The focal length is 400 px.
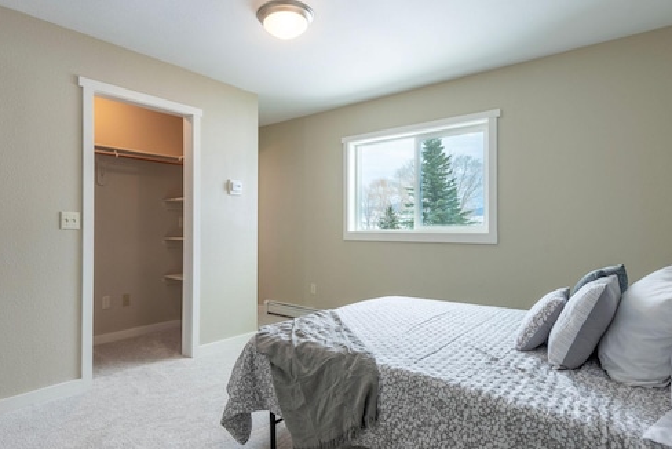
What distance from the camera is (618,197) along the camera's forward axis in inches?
117

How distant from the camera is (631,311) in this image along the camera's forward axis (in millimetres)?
1538

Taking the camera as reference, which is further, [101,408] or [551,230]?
[551,230]

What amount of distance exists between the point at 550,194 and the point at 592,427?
241 cm

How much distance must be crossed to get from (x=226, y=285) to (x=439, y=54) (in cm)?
265

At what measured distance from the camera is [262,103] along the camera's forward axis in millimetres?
4226

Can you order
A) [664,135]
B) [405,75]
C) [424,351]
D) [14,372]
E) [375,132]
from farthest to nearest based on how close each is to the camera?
1. [375,132]
2. [405,75]
3. [664,135]
4. [14,372]
5. [424,351]

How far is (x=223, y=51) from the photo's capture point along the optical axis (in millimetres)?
2933

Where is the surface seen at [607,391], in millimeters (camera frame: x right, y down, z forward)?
(884, 550, 1378)

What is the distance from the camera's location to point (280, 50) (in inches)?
116

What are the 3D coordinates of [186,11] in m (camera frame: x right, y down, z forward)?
(-0.93, -1.31, 2.37)

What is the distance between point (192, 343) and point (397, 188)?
2493 mm

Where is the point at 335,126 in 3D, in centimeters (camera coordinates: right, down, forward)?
(-3, -111, 448)

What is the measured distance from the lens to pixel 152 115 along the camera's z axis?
407cm

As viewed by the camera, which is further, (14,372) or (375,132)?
(375,132)

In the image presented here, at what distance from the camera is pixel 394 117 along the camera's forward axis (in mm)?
4037

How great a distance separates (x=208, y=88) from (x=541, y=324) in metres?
3.09

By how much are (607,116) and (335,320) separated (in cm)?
249

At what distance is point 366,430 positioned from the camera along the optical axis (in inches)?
58.9

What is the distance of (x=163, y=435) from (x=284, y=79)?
2.90 m

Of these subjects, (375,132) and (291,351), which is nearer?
(291,351)

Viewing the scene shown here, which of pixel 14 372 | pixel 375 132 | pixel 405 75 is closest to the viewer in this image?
pixel 14 372

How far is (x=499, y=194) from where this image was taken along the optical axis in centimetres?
345
